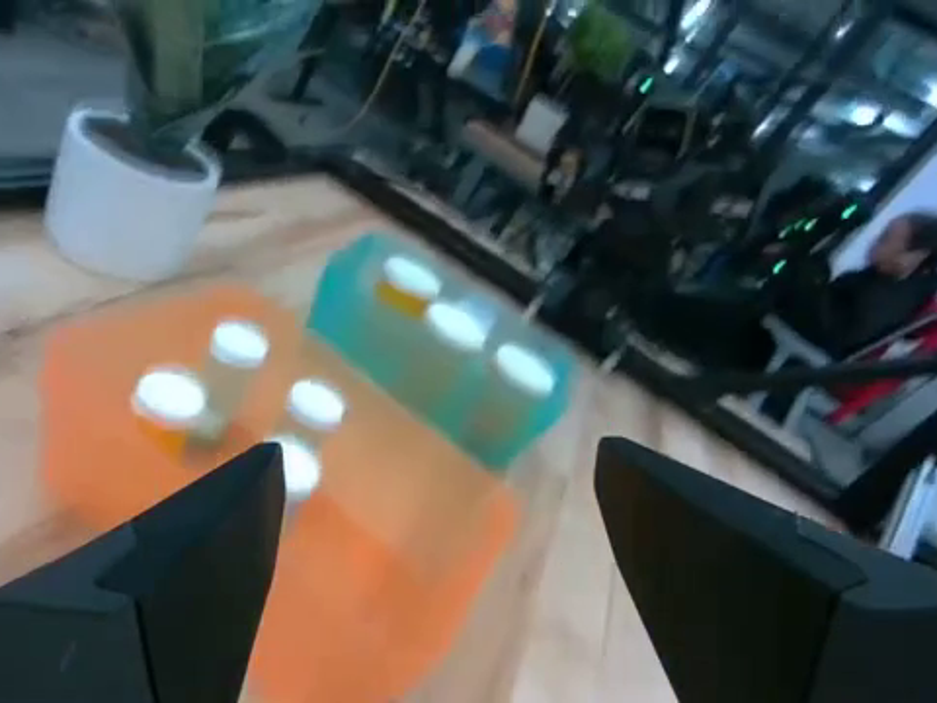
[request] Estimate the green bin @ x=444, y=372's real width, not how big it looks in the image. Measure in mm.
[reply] 178 millimeters
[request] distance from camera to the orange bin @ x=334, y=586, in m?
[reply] I'd say 0.294 meters.
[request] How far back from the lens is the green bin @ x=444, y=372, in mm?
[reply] That's 414 millimeters.
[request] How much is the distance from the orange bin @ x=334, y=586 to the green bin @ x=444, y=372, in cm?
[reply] roughly 16.7 centimeters
